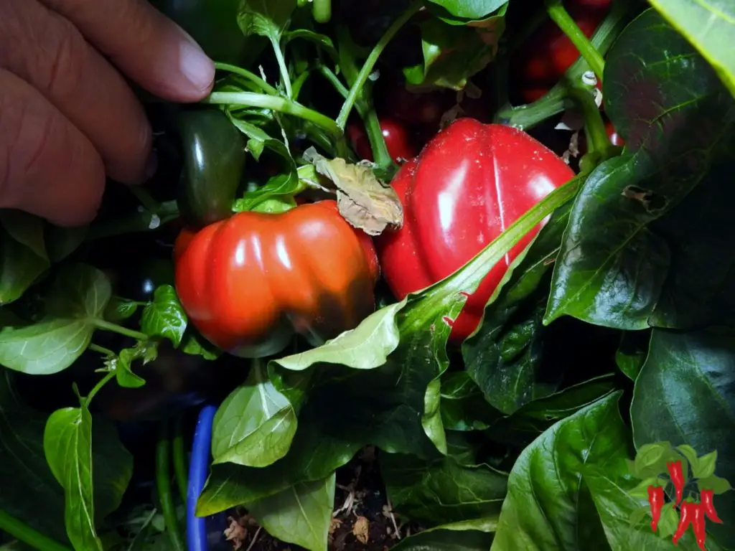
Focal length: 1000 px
What's the plant stem at <274, 106>'s width, in centimetres? Tell me briefly. Answer: Best guess: 0.3 cm.
What's the actual width across the green pepper at <209, 165>, in centimetres? Answer in a sentence. Answer: My estimate is 1.6 cm.
The green pepper at <209, 165> — depth, in centimetres? Tell me briefly. Answer: Maybe 25.9 cm.
